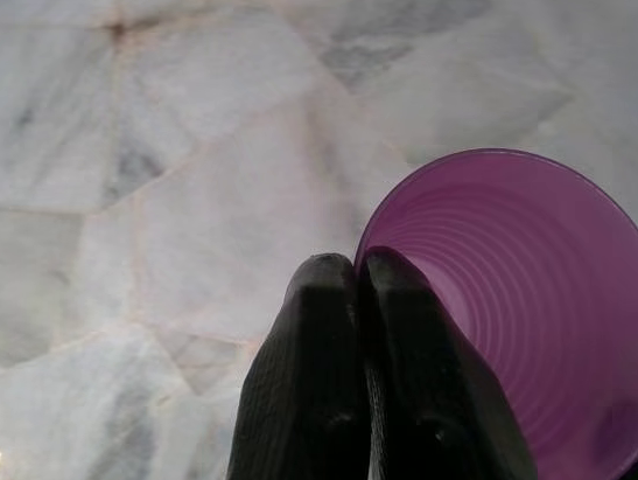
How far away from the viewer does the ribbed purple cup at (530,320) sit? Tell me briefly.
13.6 cm, roughly.

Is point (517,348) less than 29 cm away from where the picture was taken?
yes

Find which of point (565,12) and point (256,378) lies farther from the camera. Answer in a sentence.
I'd go with point (565,12).

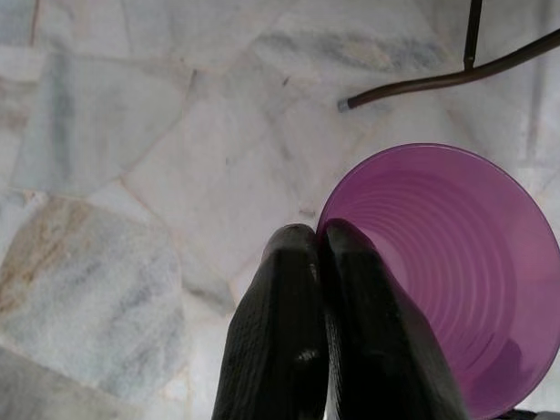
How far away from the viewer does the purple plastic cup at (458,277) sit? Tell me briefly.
13.4 cm, roughly.

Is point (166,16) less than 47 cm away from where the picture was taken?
no

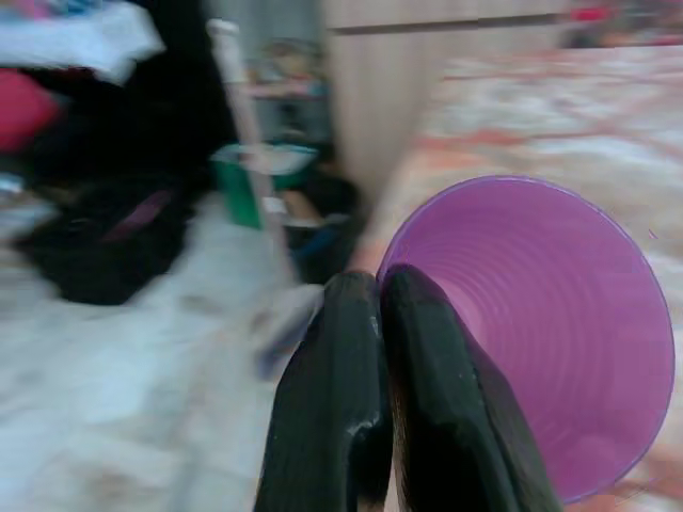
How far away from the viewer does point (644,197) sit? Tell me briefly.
38.3 cm, roughly.

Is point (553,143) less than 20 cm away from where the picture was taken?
no

